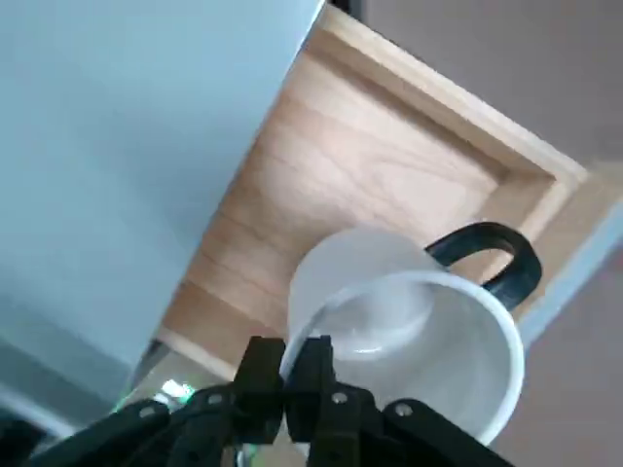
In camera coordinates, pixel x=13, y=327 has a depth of 261 millimeters.
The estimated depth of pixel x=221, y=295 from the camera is 395 millimeters.
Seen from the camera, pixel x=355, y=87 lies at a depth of 333 millimeters.
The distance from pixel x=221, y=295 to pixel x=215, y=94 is 240 millimeters.
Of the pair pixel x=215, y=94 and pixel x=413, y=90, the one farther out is pixel x=413, y=90.
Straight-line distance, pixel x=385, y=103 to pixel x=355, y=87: 30 millimeters.
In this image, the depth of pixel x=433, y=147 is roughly 339 millimeters.
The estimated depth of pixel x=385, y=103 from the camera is 334 millimeters.
